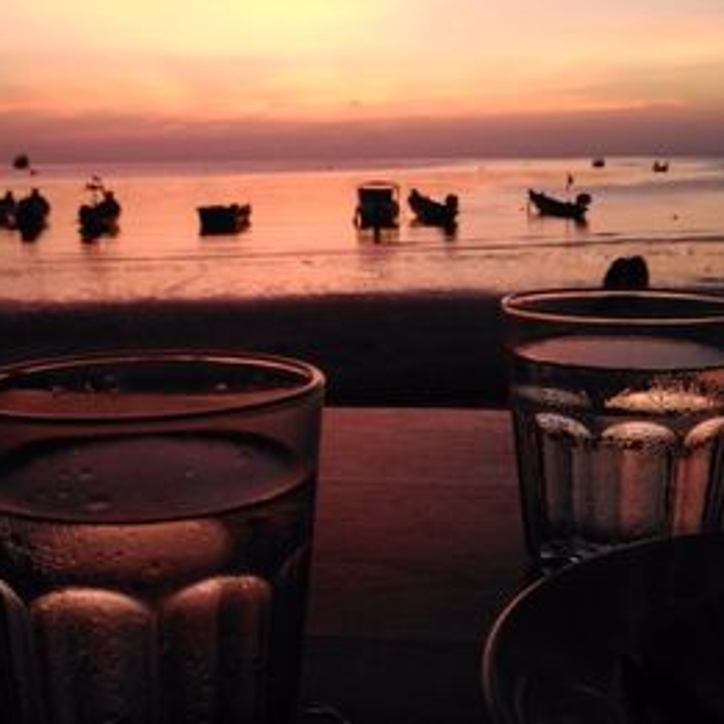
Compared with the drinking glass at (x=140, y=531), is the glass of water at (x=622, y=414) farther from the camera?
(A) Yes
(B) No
A
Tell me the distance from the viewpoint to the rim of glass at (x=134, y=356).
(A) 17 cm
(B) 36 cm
B
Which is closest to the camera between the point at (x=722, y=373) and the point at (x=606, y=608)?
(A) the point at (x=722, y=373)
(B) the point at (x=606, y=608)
B
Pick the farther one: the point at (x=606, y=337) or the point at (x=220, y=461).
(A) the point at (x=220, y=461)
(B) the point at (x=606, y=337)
B
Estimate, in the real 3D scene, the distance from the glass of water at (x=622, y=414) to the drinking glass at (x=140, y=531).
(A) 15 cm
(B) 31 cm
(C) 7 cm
A
